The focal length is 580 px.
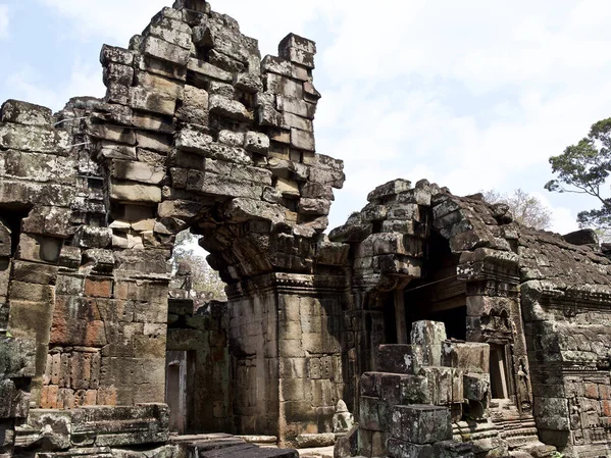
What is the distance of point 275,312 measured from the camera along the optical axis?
10774 mm

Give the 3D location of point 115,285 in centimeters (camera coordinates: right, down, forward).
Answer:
(-289, 86, 892)

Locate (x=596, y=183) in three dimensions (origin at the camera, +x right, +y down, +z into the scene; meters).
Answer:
(13.89, -2.19, 27.91)

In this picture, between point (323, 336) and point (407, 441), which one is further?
point (323, 336)

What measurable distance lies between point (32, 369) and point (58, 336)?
358cm

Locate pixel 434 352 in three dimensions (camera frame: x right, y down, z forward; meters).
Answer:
(1.59, 1.53, 7.25)

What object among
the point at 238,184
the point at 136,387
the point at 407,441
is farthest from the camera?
the point at 238,184

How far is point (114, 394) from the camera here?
27.9ft

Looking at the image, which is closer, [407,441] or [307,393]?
[407,441]

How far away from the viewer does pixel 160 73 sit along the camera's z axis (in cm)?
1017

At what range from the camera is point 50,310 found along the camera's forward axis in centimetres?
633

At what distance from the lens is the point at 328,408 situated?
10.7 metres

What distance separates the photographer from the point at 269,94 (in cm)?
1150

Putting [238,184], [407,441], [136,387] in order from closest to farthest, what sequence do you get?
[407,441] → [136,387] → [238,184]

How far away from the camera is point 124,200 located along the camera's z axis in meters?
9.37

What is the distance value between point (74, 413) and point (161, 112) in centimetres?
520

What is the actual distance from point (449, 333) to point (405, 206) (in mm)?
3306

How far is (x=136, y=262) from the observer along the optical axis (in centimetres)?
921

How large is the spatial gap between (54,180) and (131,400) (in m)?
4.00

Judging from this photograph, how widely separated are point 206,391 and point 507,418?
6.12 m

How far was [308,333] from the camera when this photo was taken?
10.9m

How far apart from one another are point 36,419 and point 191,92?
6.47 meters
